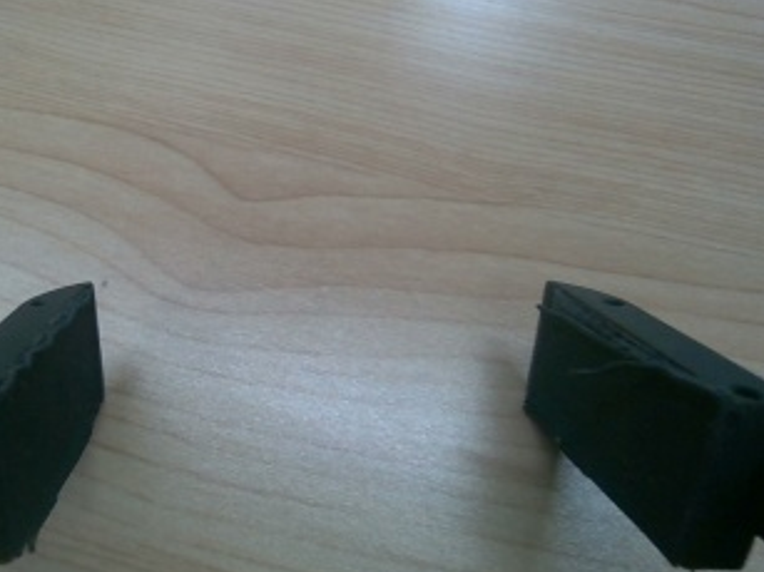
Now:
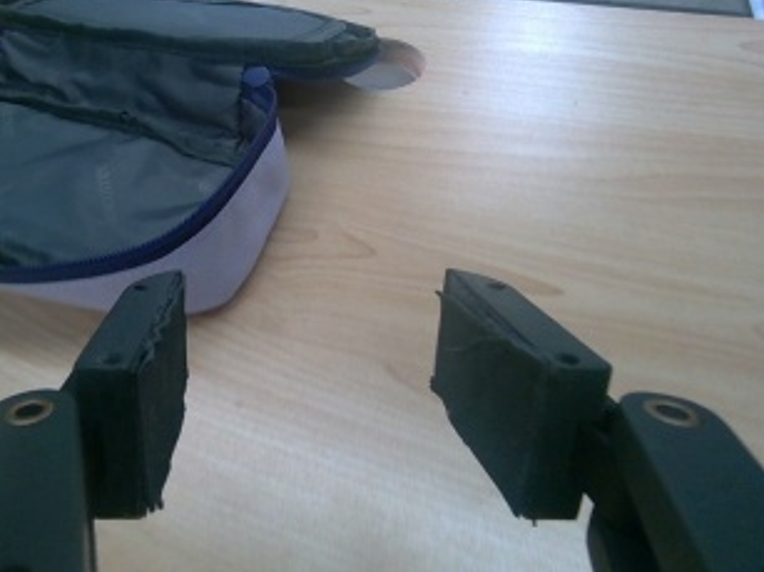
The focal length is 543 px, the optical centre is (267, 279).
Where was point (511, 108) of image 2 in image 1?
out of view
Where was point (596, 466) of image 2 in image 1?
on the gripper
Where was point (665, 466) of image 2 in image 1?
on the gripper
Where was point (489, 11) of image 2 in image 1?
out of view
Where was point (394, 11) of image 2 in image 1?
out of view
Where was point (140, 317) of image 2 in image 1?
on the gripper
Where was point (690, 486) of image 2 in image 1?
on the gripper
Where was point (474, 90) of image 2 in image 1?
out of view
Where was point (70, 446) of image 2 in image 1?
on the gripper
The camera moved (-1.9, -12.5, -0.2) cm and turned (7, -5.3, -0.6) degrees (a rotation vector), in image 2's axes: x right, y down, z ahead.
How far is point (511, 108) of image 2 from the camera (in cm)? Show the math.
Match in image 1: out of view, so can't triangulate
Estimated depth ≈ 26.9 cm
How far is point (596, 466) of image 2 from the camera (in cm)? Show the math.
Match in image 1: it moves with the camera, so can't triangulate
Estimated depth ≈ 6.9 cm
